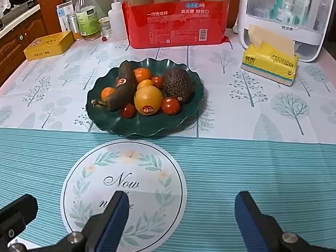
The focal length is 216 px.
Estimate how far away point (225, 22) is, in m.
0.545
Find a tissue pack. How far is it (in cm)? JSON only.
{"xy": [272, 62], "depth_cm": 45.0}
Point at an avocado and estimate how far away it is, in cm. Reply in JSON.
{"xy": [178, 85], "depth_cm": 39.2}
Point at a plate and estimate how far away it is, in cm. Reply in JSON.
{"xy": [117, 127], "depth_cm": 38.3}
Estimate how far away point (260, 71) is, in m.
0.484
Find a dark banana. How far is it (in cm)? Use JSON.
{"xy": [123, 86], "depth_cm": 38.6}
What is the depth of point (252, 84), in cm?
47.1
